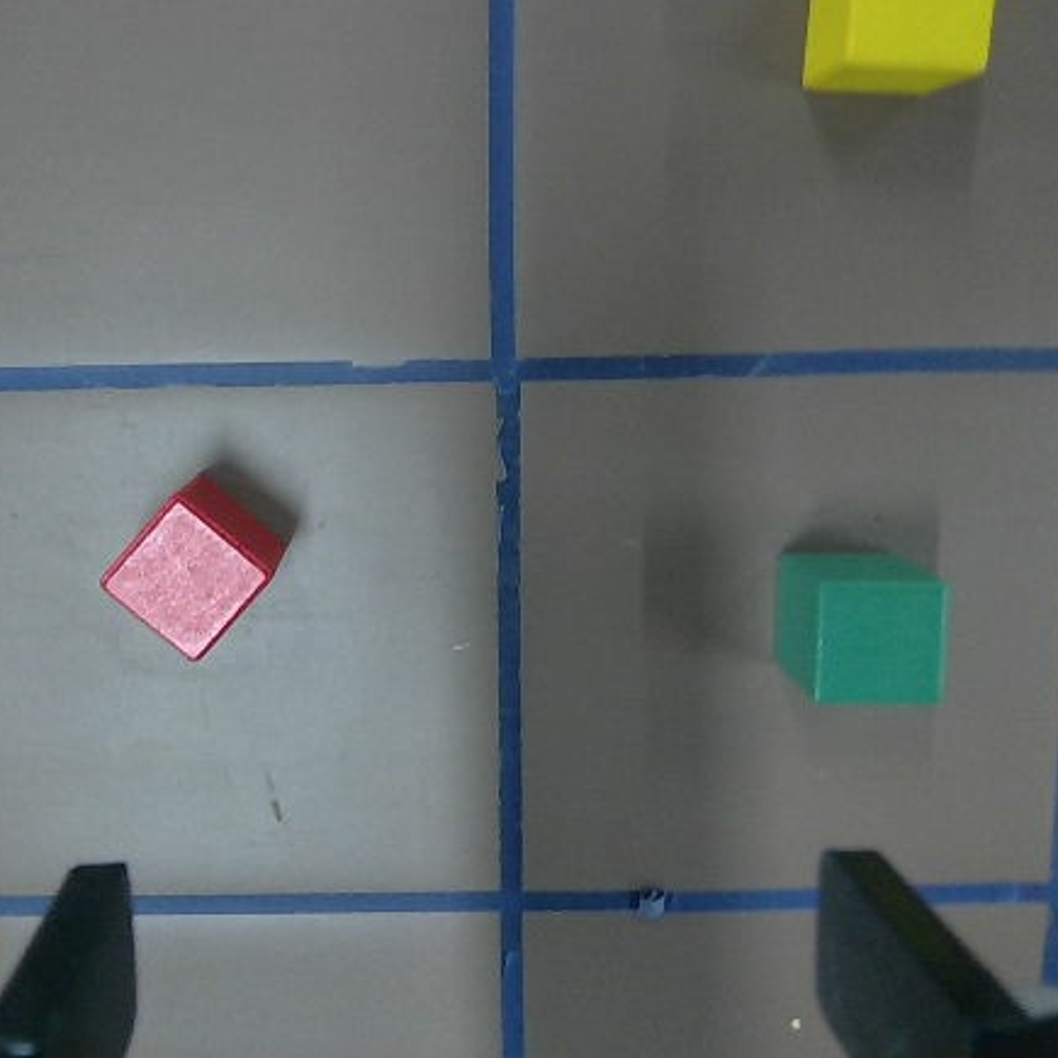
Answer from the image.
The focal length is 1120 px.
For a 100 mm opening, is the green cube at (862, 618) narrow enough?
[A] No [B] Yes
B
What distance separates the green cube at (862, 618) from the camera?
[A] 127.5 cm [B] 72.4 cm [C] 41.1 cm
C
